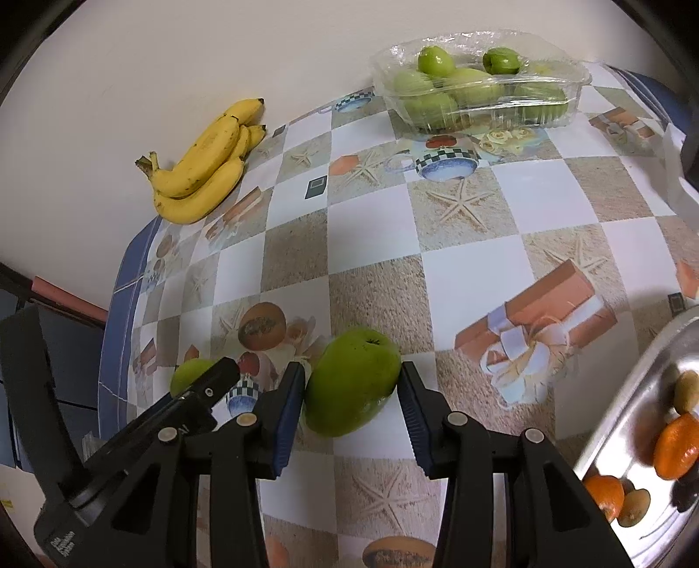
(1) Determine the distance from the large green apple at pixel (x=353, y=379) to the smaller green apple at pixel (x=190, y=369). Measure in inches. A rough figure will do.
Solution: 5 inches
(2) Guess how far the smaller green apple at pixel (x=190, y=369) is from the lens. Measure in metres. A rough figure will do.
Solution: 0.15 metres
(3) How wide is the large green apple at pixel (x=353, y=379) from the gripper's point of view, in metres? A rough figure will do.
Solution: 0.03 metres
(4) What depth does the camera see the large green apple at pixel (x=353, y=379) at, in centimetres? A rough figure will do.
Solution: 10 centimetres
